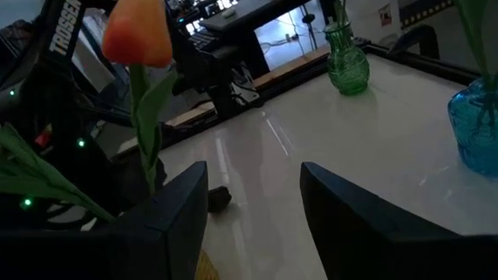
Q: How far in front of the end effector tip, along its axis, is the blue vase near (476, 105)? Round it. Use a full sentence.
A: In the pointing direction, the distance still to close between the jaws and the blue vase near (476, 105) is 17 cm.
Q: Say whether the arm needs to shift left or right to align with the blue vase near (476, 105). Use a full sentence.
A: Relative to my fingers, the blue vase near (476, 105) is on my right.
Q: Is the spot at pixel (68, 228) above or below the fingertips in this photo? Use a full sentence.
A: In the photo, the spot at pixel (68, 228) is below the fingertips.
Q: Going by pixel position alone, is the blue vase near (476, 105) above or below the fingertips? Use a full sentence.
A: In the picture, the blue vase near (476, 105) is above the fingertips.
